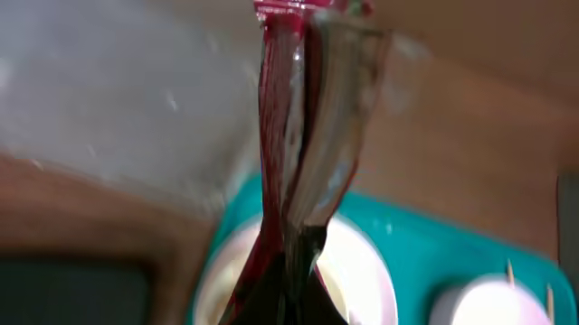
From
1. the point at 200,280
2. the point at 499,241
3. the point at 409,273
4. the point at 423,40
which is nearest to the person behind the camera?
the point at 200,280

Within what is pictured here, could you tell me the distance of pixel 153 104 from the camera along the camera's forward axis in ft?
0.980

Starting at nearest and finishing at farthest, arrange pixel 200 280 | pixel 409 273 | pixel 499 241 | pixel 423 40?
pixel 200 280
pixel 409 273
pixel 499 241
pixel 423 40

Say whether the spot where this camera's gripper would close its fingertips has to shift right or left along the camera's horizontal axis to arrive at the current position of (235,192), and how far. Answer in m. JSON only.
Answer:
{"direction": "left", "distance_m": 0.054}

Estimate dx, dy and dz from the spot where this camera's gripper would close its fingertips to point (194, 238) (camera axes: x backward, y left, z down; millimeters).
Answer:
(-184, 90, 38)

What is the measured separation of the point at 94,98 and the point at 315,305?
0.315 meters

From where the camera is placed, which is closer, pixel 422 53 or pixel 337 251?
pixel 337 251

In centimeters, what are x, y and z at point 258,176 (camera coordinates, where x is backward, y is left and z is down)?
(-30.1, 3.3, 1.3)

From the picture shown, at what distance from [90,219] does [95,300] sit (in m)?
0.069

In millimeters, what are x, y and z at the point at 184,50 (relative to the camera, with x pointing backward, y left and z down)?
(-321, 117, -124)

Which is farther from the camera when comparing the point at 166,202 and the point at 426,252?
the point at 426,252

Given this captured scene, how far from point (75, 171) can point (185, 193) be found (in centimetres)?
10.0

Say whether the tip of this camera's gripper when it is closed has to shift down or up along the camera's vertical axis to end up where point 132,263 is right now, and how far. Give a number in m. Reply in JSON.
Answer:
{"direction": "down", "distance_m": 0.056}

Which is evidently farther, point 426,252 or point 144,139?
point 426,252

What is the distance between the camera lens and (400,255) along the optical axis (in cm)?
31.9

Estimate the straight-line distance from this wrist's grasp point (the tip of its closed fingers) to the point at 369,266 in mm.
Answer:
212

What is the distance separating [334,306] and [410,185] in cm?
31.2

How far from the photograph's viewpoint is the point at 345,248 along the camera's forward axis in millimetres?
282

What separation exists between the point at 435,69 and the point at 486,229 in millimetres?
218

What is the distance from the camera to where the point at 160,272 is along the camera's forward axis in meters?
0.266

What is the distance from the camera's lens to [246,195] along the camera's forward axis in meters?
0.295

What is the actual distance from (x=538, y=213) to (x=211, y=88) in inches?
17.29

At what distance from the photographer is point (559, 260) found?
367 millimetres

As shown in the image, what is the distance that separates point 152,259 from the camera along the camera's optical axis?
26.7cm

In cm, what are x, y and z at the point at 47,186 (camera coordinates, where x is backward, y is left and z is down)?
(-26.3, 22.0, 2.1)

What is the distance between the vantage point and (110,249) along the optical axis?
10.30 inches

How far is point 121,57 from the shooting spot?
0.304 metres
